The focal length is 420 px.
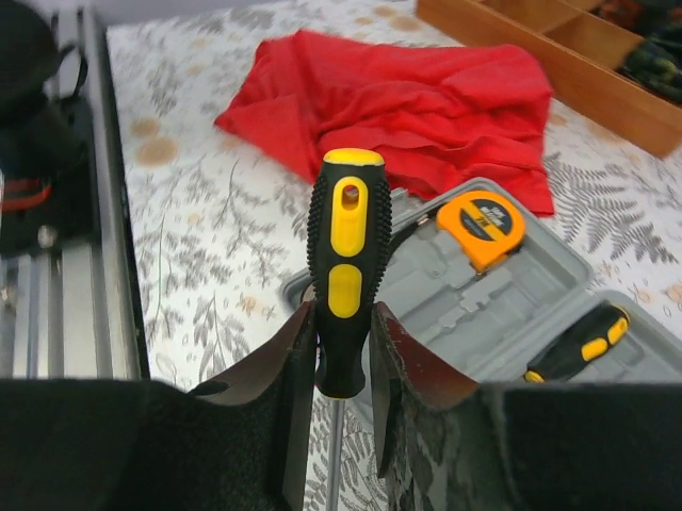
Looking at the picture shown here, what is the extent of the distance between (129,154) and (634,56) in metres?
0.481

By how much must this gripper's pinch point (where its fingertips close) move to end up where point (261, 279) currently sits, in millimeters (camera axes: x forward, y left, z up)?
(165, 62, 4)

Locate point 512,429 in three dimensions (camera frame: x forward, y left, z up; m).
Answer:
(0.033, -0.013, -0.014)

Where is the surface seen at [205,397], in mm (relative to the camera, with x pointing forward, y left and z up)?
(67, 22, -22)

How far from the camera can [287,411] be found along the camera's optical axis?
8.2 centimetres

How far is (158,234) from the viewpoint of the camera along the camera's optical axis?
33.6cm

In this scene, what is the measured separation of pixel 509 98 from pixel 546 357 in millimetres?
230

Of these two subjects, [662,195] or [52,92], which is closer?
[662,195]

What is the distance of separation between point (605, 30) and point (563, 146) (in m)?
0.159

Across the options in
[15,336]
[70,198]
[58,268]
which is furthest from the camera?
[70,198]

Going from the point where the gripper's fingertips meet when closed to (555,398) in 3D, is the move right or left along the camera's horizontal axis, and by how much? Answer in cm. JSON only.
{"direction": "right", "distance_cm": 1.8}

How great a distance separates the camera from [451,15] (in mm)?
495

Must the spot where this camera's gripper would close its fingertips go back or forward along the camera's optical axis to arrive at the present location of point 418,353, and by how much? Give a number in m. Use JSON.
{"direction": "back", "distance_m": 0.054}

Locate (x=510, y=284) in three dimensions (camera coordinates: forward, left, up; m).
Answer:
(0.301, -0.120, -0.018)

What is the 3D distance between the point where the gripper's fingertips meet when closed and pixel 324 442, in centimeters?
13.7

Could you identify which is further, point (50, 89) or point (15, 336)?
point (50, 89)

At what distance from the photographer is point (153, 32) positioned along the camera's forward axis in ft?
1.683

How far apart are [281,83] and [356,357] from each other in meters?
0.334

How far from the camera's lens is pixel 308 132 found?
1.189 ft

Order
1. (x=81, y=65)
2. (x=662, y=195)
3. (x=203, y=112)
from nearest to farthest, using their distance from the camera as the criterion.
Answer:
(x=662, y=195), (x=203, y=112), (x=81, y=65)

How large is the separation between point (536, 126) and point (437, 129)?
88mm

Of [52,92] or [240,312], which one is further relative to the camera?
[52,92]

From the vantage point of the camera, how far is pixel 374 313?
13.3 centimetres

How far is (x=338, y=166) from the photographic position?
4.59 inches

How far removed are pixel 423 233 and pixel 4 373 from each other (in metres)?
0.304

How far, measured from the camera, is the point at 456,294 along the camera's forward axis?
29.5cm

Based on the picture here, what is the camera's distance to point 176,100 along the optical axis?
17.16 inches
